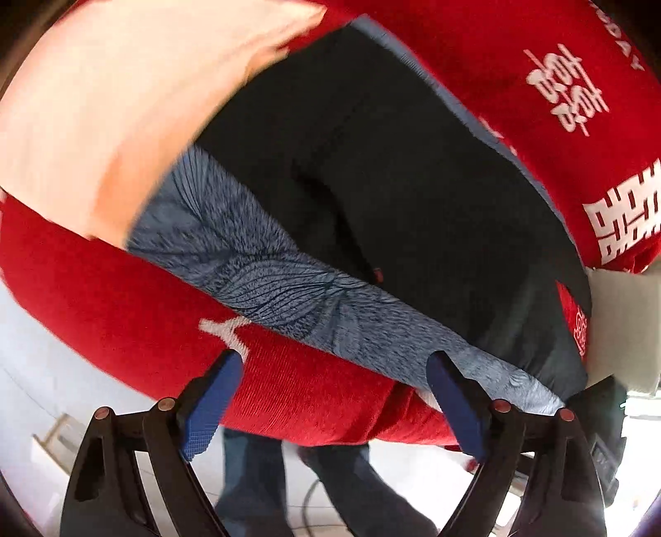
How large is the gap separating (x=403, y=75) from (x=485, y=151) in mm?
147

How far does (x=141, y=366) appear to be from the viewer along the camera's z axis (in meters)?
0.134

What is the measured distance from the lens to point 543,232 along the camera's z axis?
0.909ft

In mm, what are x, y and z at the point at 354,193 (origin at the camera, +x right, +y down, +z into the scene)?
(13, -54, 150)

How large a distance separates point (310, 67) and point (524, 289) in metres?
0.285

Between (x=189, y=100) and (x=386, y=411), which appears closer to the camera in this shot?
(x=189, y=100)

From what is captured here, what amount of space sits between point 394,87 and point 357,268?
0.193 meters

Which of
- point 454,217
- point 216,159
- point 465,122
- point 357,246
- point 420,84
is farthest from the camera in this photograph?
point 465,122

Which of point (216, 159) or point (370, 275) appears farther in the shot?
point (370, 275)

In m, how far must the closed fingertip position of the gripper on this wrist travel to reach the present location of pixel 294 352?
0.044

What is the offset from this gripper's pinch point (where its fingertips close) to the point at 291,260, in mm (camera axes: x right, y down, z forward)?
(-22, -46, 3)

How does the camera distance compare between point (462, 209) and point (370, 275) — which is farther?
point (462, 209)

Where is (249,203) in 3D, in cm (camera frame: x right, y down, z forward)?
(-4.4, -4.1, 12.4)

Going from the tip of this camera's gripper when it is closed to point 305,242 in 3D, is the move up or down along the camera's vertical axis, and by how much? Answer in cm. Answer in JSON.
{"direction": "up", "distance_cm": 5.6}

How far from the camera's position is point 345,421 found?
0.636 feet

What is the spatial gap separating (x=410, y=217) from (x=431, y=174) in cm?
5.3

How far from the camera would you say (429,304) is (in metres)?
0.171

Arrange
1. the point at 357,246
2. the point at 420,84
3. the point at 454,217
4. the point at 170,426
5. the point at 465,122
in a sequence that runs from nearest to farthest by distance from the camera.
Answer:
1. the point at 170,426
2. the point at 357,246
3. the point at 454,217
4. the point at 420,84
5. the point at 465,122

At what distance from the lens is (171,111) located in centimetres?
11.6

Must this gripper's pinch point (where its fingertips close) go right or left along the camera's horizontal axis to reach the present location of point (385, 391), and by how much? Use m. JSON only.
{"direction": "right", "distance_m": 0.044}

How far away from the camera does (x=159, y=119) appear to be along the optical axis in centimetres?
11.3

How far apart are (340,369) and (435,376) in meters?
0.090

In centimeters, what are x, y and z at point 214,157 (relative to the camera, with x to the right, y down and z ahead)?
(-6.5, -6.8, 11.7)

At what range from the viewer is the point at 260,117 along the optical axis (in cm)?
12.9

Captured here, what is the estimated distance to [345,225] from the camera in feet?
0.491

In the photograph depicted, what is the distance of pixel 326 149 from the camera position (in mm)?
144

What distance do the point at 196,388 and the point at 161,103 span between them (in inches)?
7.00
